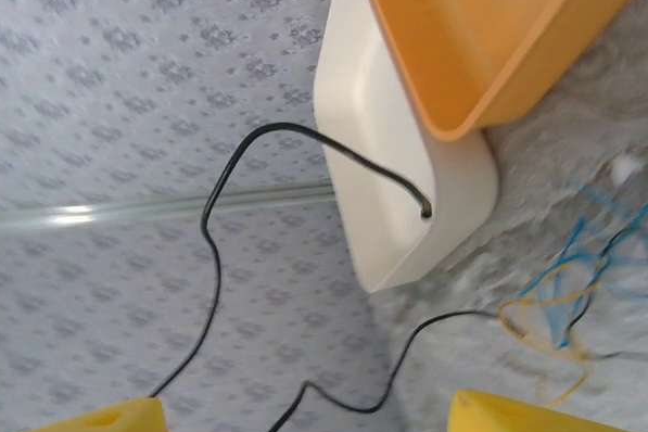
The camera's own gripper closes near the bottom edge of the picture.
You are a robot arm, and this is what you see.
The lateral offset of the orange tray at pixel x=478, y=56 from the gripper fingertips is 0.162 m right.
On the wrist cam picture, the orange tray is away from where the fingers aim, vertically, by 0.072 m up.
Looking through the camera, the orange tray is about 0.387 m away.
